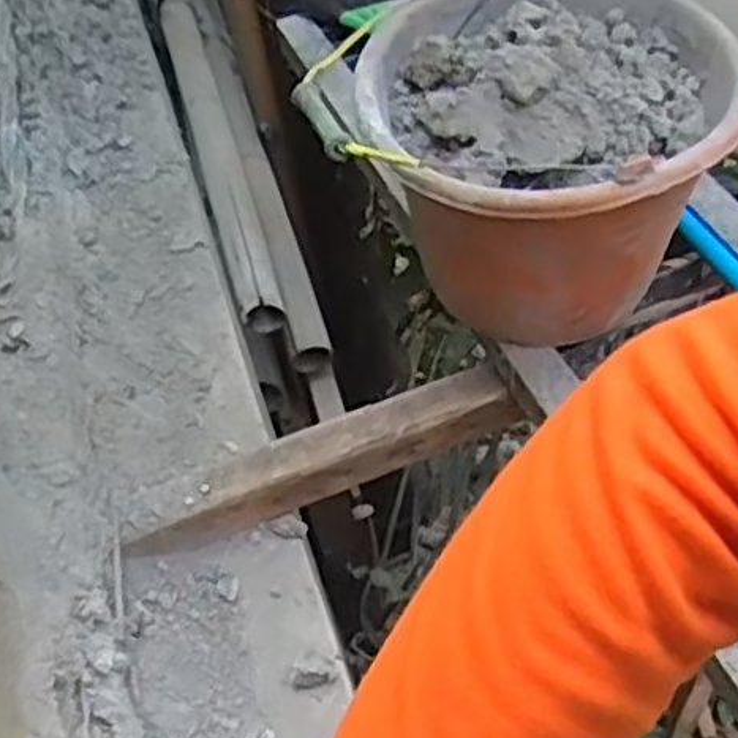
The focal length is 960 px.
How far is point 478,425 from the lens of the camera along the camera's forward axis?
0.794 m

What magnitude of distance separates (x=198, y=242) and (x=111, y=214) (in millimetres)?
109

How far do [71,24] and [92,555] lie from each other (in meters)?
0.780

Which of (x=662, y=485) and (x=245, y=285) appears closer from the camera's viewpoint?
(x=662, y=485)

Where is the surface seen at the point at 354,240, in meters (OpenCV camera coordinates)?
(-0.020, -0.214, 1.624)

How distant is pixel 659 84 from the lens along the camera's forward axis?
70.3cm

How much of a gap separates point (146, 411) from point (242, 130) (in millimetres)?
723

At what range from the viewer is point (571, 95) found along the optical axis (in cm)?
67.6

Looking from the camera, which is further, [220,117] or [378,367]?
[378,367]

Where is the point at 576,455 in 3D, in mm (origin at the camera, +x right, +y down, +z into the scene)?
(63, 27, 286)

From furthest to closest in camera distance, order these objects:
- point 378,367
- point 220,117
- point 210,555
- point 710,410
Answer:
point 378,367 > point 220,117 > point 210,555 > point 710,410

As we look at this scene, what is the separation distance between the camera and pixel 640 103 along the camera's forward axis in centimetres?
68.8

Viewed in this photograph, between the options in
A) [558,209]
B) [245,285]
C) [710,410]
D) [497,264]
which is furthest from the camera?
[245,285]

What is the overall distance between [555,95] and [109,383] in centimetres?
45.5

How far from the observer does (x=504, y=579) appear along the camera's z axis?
0.940 feet

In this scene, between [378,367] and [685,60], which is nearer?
[685,60]

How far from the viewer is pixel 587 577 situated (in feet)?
0.908

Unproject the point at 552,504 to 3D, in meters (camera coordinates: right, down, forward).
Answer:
(0.056, 0.041, 0.285)

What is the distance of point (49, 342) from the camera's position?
814 millimetres

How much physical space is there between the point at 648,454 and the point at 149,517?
1.789ft

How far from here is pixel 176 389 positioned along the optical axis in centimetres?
89.9

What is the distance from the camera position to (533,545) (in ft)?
0.933

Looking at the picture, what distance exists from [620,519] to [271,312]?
886 mm
